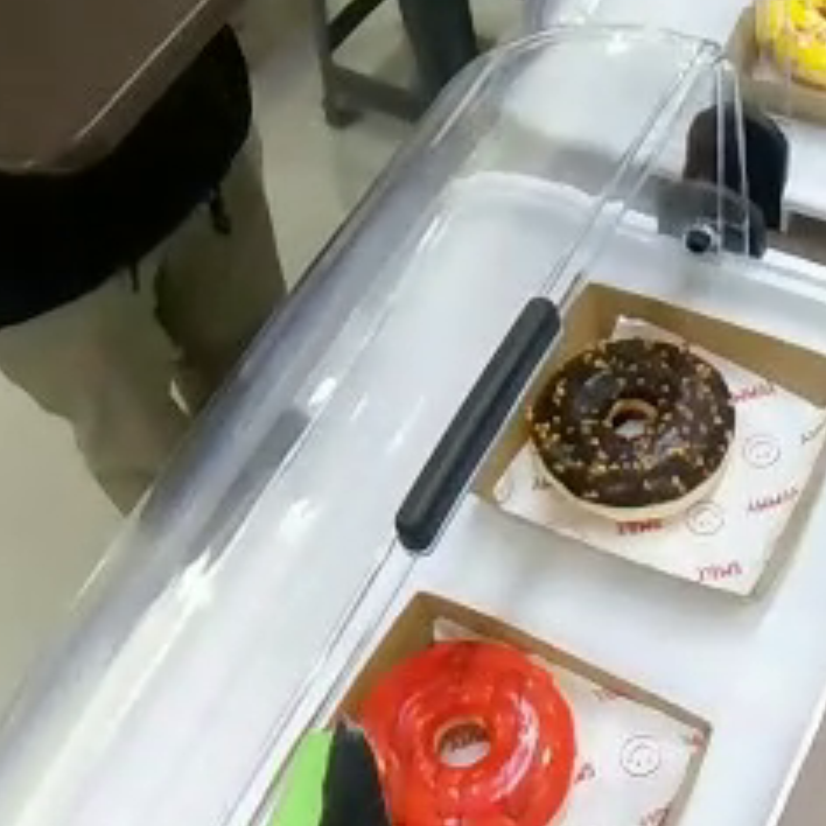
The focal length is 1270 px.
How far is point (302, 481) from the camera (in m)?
0.594
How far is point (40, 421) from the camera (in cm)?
174.4
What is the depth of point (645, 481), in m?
0.584
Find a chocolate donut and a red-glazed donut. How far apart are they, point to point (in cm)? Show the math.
Chocolate donut: at (635, 414), depth ≈ 60.5 cm
Red-glazed donut: at (463, 687), depth ≈ 52.0 cm
Difference in the image plane ≈ 13.4 cm
Depth difference = 60.5 - 52.0 = 8.5 cm
Distance = √(difference in the image plane² + depth difference²) = √(13.4² + 8.5²) = 15.9 cm
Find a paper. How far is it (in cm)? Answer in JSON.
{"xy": [722, 544], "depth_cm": 58.1}
